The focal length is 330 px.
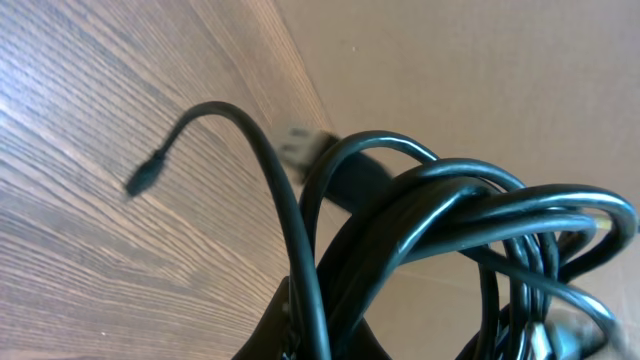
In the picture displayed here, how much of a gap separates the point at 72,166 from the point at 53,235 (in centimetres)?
6.2

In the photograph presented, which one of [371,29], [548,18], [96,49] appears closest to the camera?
[96,49]

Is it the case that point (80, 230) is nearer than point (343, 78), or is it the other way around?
point (80, 230)

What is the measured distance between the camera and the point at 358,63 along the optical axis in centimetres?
59.0

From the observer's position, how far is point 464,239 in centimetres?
7.8

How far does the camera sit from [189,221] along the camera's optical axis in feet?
1.365

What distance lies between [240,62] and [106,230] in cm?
28.4

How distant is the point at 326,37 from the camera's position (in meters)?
0.565

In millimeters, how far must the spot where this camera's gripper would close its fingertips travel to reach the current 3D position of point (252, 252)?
467

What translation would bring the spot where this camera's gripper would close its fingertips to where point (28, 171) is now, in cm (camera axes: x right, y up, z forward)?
(-23.8, 4.1, 16.7)

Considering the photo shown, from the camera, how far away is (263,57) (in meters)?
0.517

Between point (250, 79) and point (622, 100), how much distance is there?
1.852 ft

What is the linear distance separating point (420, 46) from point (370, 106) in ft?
0.585

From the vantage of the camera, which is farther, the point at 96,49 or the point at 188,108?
the point at 188,108

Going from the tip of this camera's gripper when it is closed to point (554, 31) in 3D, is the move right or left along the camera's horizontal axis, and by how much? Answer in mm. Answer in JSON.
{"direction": "right", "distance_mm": 319}

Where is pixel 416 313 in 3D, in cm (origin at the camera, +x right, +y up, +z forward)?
(23.6, -32.9, 80.1)

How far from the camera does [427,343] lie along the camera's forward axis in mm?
758

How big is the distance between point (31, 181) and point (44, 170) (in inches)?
0.49

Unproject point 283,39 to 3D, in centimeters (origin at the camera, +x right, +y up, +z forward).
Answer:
(-6.5, 24.4, 56.0)

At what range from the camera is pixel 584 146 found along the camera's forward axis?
1.912 ft

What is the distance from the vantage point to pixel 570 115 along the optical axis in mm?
538

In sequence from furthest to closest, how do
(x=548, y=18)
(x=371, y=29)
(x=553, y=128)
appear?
1. (x=553, y=128)
2. (x=371, y=29)
3. (x=548, y=18)

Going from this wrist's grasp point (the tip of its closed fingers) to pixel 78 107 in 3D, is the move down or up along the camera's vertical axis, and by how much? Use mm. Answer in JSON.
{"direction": "up", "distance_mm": 99}

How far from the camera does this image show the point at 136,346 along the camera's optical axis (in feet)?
1.195

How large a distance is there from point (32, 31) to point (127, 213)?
0.580 feet

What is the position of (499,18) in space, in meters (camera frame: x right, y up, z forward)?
(0.247, 0.224, 0.445)

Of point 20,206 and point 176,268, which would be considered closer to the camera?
point 20,206
